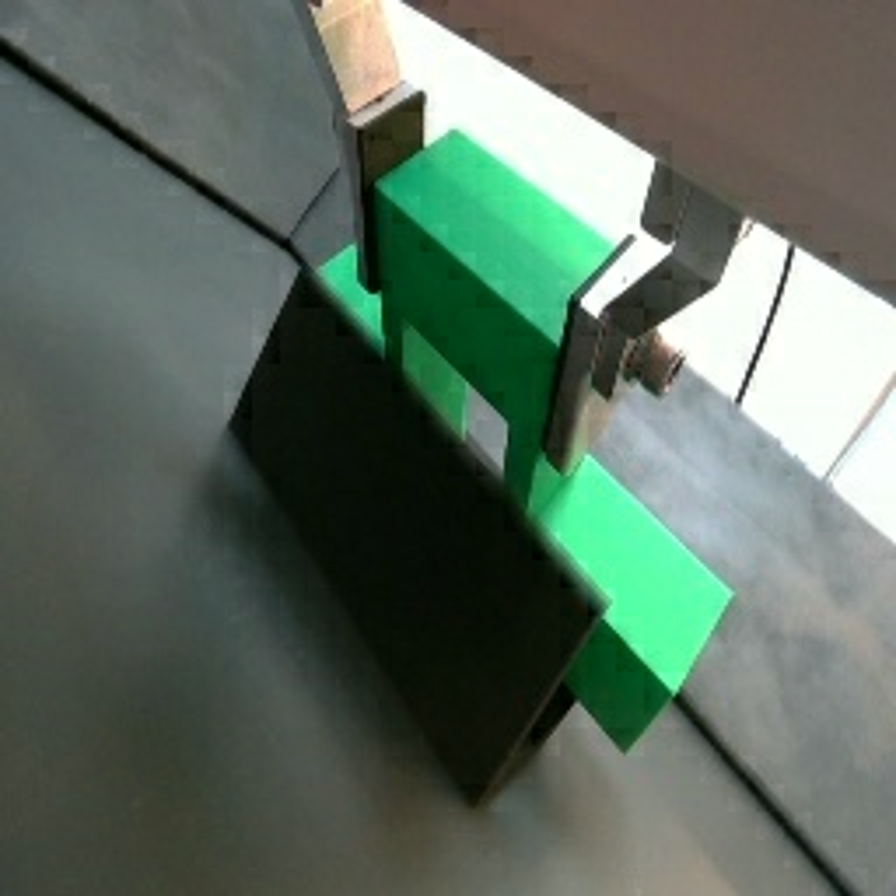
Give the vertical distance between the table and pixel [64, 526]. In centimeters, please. 0.0
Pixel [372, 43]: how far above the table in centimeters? 9.5
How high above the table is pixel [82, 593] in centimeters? 0.0
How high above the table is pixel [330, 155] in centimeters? 7.8
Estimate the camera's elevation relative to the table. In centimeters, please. 7.1
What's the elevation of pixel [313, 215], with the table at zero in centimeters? 3.3
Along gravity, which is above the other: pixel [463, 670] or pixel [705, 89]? pixel [705, 89]
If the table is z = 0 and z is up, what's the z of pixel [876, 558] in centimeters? 12.6
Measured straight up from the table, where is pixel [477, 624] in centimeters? 2.5
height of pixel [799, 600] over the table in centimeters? 7.9
